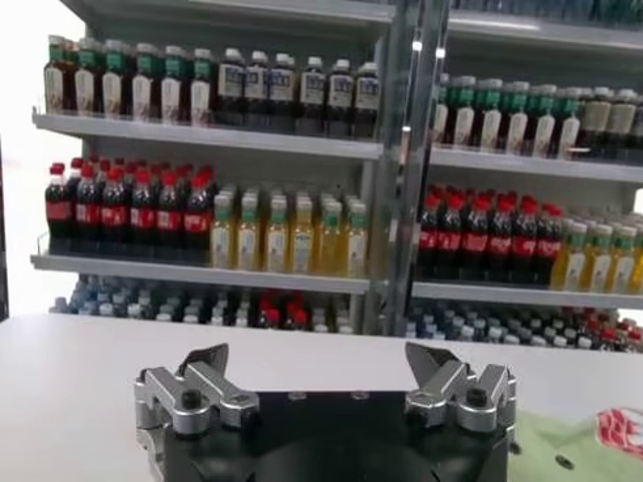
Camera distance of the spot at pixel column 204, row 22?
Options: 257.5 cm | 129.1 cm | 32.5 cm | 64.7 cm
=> 129.1 cm
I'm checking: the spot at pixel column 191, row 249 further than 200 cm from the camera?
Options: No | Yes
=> No
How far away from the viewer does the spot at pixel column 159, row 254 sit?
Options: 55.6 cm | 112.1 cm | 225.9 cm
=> 112.1 cm
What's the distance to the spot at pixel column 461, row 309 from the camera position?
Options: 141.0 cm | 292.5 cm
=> 141.0 cm
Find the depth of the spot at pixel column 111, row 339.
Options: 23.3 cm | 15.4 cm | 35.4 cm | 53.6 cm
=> 53.6 cm
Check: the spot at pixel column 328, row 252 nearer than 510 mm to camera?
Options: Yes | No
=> No
